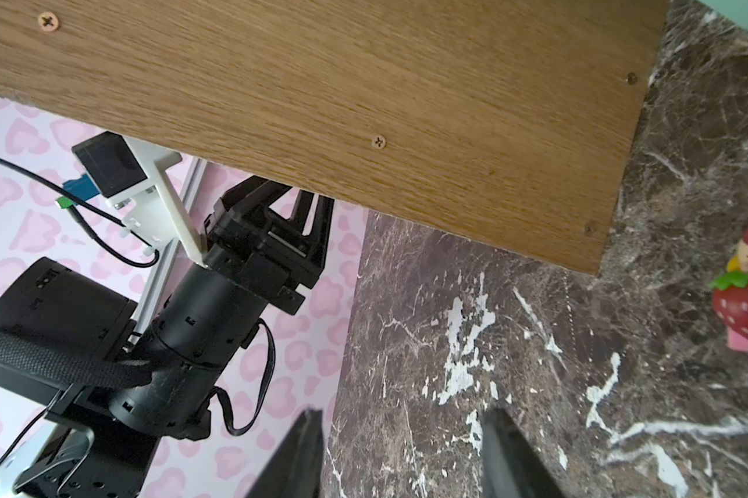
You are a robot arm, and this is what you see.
- Am I, at my fingertips, closer than 8.8cm to the strawberry at (745,298)? Reply YES or NO.
- NO
